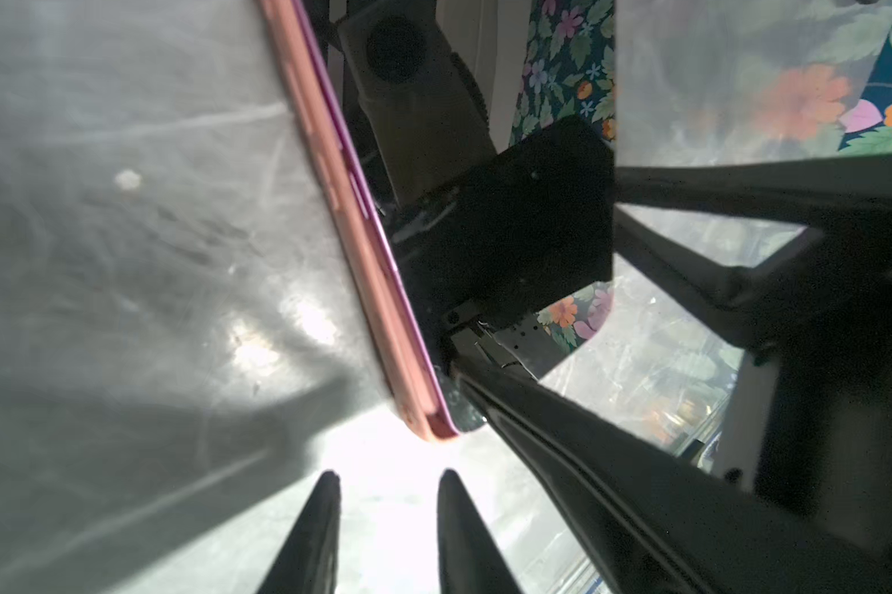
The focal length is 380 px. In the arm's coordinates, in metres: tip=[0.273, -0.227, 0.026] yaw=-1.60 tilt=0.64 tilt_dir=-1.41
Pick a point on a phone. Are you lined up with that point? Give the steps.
Phone: pixel (407, 364)
Going straight down, the gripper lands at: (351, 448)
Error right in the image ≈ 0.012 m
Error up in the image ≈ 0.025 m
Image right, in the arm's axes = (cos(yaw), sin(yaw)) = (cos(-1.60), sin(-1.60)) = (-0.029, -1.000)
Image up, in the arm's axes = (-sin(yaw), cos(yaw)) = (1.000, -0.029)
Move = error right * image right + error up * image up = 0.012 * (-0.029, -1.000) + 0.025 * (1.000, -0.029) = (0.025, -0.013) m
Goal = tip + move = (0.273, -0.227) + (0.025, -0.013) = (0.298, -0.240) m
Length of the move = sqrt(0.025^2 + (-0.013)^2) = 0.028 m
Lined up (within 0.02 m)? 0.028 >= 0.02, so no
